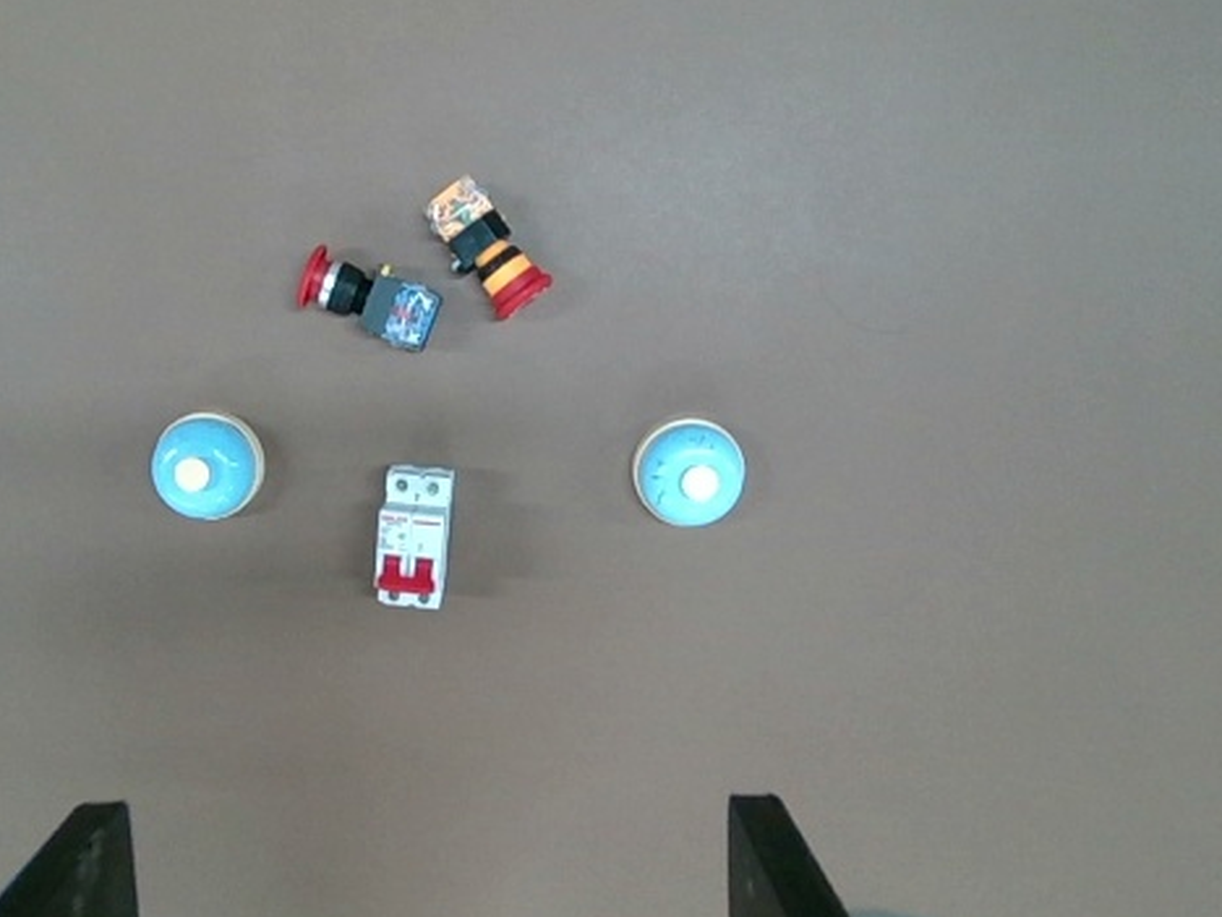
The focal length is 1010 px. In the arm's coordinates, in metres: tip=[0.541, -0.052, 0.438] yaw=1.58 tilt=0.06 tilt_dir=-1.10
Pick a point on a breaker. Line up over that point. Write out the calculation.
Breaker: at (416, 542)
Where the gripper would land: (510, 442)
Offset right in the image ≈ -0.049 m
Offset up in the image ≈ -0.045 m
Image right, in the arm's axes = (cos(yaw), sin(yaw)) = (cos(1.58), sin(1.58)) = (-0.009, 1.000)
Image up, in the arm's axes = (-sin(yaw), cos(yaw)) = (-1.000, -0.009)
Move = offset right * image right + offset up * image up = -0.049 * (-0.009, 1.000) + (-0.045) * (-1.000, -0.009) = (0.045, -0.049) m
New position = tip + move = (0.541, -0.052) + (0.045, -0.049) = (0.586, -0.101) m
Length of the move = sqrt(0.045^2 + (-0.049)^2) = 0.067 m
Lined up before the move (within 0.02 m)? 0.067 >= 0.02, so no
